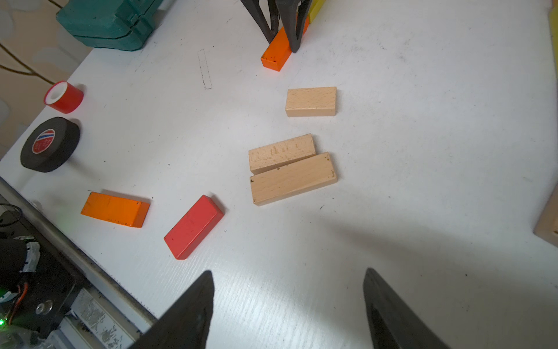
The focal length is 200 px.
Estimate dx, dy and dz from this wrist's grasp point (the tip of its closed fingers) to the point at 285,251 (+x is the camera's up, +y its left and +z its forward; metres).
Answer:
(-0.024, -0.003, 0.102)

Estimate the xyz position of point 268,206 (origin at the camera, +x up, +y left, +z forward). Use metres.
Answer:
(-0.036, 0.015, 0.217)

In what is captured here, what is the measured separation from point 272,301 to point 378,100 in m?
0.23

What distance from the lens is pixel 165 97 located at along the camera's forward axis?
32.4cm

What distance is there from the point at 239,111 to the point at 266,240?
0.17 metres

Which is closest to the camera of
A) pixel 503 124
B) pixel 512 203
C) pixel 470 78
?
pixel 512 203

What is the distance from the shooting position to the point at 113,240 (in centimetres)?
24.7

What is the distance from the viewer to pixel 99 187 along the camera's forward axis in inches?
11.21

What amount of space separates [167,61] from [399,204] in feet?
1.39

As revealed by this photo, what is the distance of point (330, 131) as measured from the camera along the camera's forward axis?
234 millimetres

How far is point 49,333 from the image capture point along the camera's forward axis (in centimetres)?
21.9

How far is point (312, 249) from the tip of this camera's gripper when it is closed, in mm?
104

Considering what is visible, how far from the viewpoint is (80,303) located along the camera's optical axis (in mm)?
226

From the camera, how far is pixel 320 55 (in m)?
0.28

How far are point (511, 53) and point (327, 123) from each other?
0.21 metres

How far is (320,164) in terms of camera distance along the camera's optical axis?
0.21 metres

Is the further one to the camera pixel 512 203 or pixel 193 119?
pixel 193 119

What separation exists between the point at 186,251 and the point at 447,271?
9.64 inches

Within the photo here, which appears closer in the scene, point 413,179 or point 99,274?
point 413,179

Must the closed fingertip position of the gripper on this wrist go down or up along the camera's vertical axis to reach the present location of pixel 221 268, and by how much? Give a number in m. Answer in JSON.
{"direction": "down", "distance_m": 0.044}

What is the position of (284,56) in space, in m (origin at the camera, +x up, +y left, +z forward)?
(0.156, -0.004, 0.284)

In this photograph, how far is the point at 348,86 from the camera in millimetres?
251

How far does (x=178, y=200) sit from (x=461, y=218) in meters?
0.30

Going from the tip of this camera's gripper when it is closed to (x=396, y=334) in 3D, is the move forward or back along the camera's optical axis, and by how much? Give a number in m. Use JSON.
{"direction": "back", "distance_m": 0.028}

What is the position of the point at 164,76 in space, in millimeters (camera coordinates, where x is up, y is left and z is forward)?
(156, 206, 343)

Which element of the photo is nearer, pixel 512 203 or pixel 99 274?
pixel 512 203

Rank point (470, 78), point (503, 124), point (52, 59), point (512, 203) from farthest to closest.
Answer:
point (52, 59) → point (470, 78) → point (503, 124) → point (512, 203)
